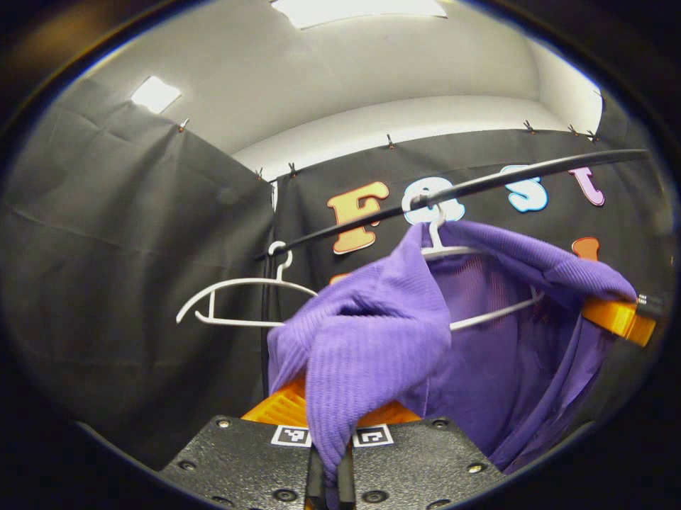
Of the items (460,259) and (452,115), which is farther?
(452,115)

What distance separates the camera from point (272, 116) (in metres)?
1.774

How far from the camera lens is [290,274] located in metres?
0.912

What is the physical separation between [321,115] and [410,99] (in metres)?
0.930

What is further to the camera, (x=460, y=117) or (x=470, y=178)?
(x=460, y=117)

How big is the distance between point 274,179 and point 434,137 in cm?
90.0

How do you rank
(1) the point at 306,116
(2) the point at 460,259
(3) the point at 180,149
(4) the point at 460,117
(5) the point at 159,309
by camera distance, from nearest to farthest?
(2) the point at 460,259 → (5) the point at 159,309 → (3) the point at 180,149 → (4) the point at 460,117 → (1) the point at 306,116

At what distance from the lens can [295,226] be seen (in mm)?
1014

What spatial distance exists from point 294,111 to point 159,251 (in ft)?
6.631

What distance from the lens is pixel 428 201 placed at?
26.2 cm

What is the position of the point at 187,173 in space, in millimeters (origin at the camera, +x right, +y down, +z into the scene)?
(-569, -353, 658)

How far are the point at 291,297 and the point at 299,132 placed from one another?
77.37 inches

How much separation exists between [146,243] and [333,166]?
906mm

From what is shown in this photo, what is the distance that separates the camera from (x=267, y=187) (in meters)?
1.134

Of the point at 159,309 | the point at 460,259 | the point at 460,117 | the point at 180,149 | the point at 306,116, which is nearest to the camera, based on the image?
the point at 460,259

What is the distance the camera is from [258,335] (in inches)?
30.74

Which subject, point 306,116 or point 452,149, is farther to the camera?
point 306,116

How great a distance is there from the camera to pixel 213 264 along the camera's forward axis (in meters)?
0.698

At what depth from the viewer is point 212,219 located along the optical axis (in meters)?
0.743

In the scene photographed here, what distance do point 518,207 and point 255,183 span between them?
1.172 meters

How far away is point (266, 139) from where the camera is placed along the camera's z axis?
2.116m

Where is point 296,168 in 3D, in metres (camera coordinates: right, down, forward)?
(-0.243, -0.558, 1.178)

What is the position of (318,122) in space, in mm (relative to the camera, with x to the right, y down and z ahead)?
(-209, -1538, 1949)
